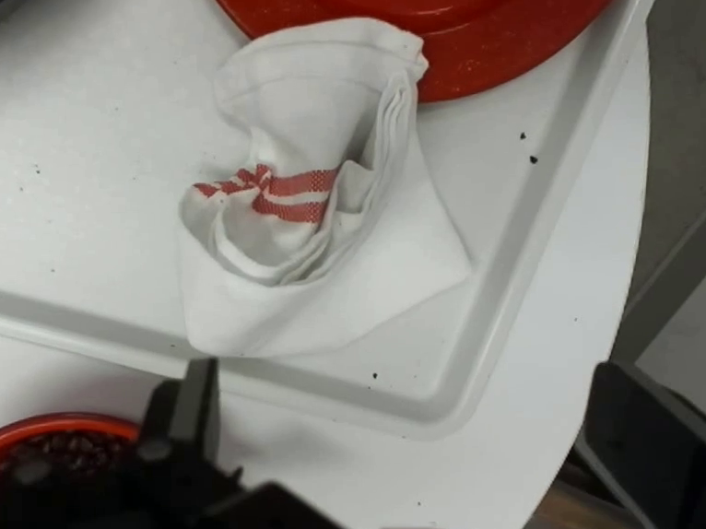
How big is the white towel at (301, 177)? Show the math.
Physical size: about 17.4 cm
Edge pixels: (271, 34), (338, 347)
Size in the image = sqrt((338 - 271)^2 + (347 - 34)^2) = 320 px
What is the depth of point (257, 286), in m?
0.299
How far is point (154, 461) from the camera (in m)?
0.114
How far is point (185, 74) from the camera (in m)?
0.358
